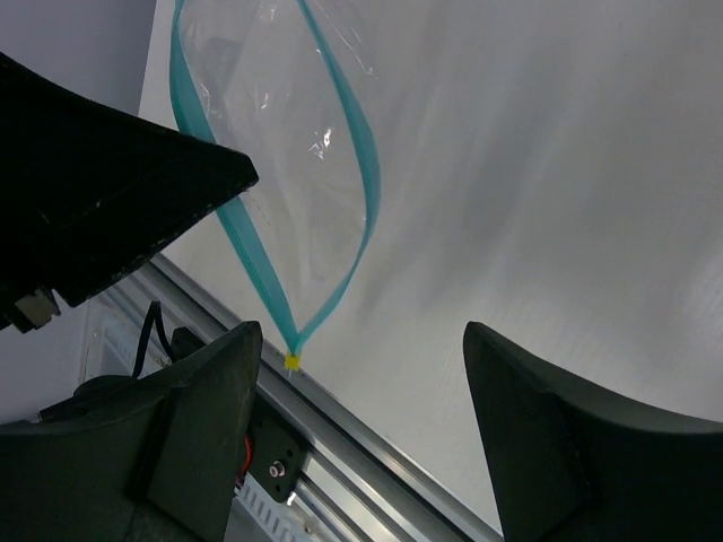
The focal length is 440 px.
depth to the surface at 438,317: 291 mm
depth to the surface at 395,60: 295 mm
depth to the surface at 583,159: 233 mm
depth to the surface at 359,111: 314 mm
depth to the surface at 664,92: 210 mm
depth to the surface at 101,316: 585 mm
